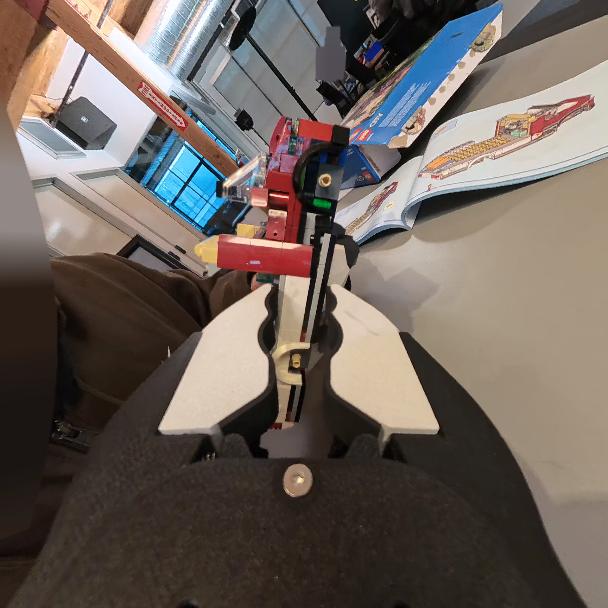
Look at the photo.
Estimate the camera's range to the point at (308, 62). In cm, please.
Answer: Approx. 482.0 cm
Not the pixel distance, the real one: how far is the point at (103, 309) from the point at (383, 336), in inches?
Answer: Approx. 12.6 in
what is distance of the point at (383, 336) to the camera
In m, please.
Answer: Approx. 0.092 m
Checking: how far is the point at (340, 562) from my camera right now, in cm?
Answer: Approx. 4.0 cm
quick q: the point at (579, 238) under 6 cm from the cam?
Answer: No
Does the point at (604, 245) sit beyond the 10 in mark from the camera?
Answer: No
